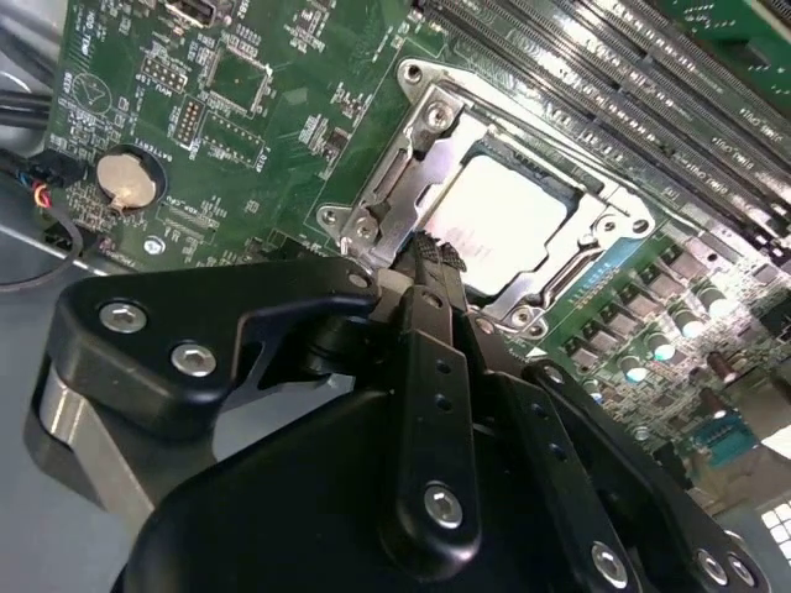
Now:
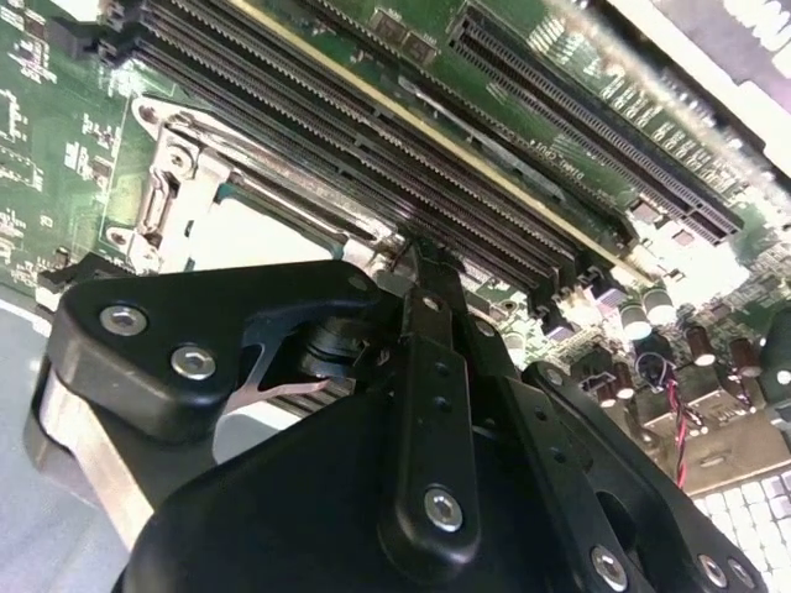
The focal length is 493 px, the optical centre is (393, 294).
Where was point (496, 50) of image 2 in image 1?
out of view
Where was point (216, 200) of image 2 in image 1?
[463, 161]
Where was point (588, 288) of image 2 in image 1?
out of view
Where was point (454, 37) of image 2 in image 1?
out of view
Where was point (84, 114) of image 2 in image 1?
[339, 82]
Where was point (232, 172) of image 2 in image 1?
[487, 130]
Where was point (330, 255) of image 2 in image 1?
[567, 210]
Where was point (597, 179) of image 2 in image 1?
out of view
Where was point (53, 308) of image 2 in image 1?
hidden
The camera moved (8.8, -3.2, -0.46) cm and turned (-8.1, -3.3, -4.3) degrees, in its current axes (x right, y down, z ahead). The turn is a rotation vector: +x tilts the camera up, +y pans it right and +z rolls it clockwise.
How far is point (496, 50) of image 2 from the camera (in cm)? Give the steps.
Match in image 1: out of view, so can't triangulate
Depth ~ 10.4 cm
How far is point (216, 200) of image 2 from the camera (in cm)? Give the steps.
Match in image 1: (463, 161)
Lens distortion: small
Corrected for the turn = (463, 161) rotated by (8.1, 3.3, 4.3) degrees = (510, 88)
Disparity in x = 510 - 216 = 294 px
Pixels from centre = 510 - 393 = 117 px
Depth = (focal length * move right - pixels from centre * move ahead) / disparity = (493 * 8.8 - 117 * (-0.46)) / 294 = (4338.4 - (-53.82)) / 294 = 4392.22 / 294 = 14.9 cm
